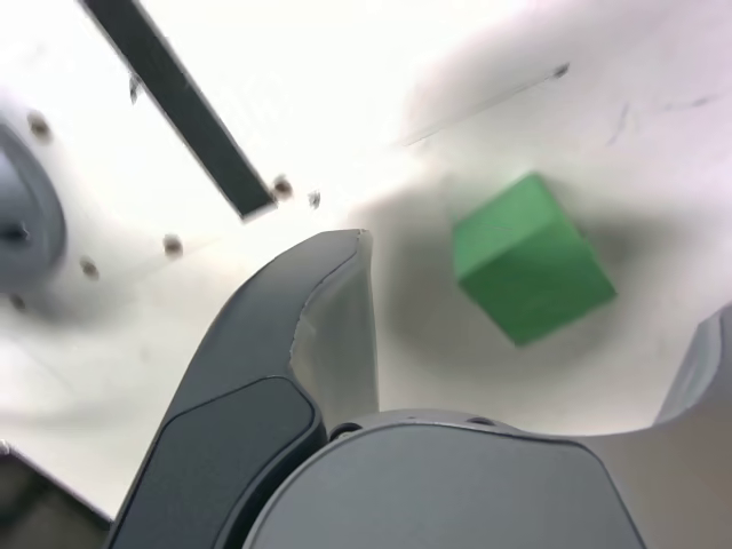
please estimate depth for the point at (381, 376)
239 millimeters.
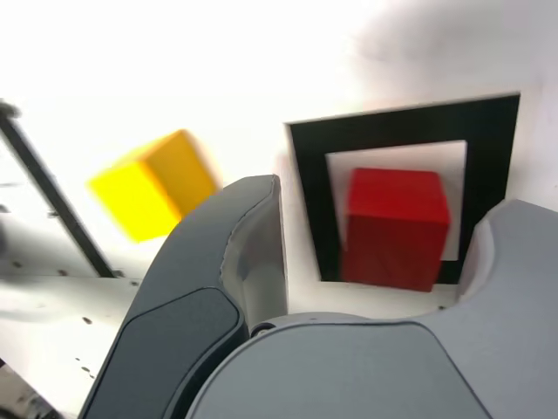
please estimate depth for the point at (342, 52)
141 millimeters.
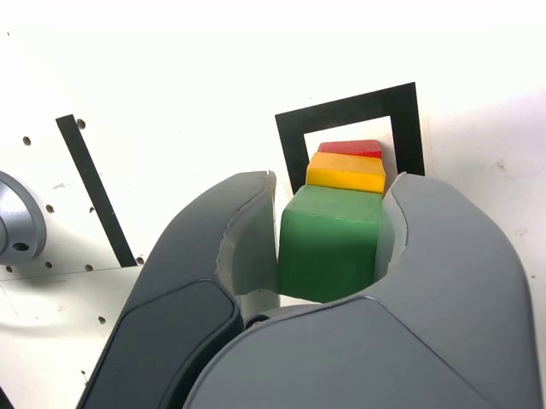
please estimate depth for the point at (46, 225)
334 millimeters.
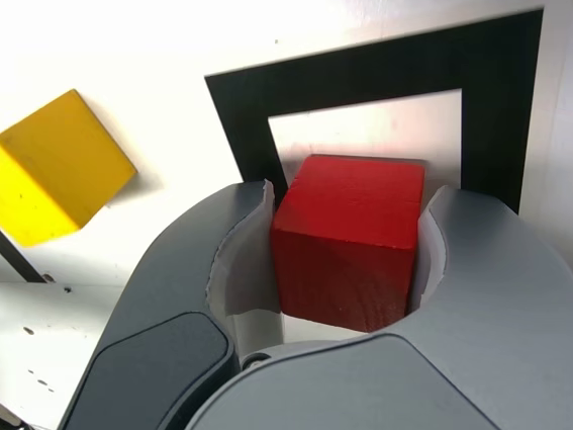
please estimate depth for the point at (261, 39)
122 millimeters.
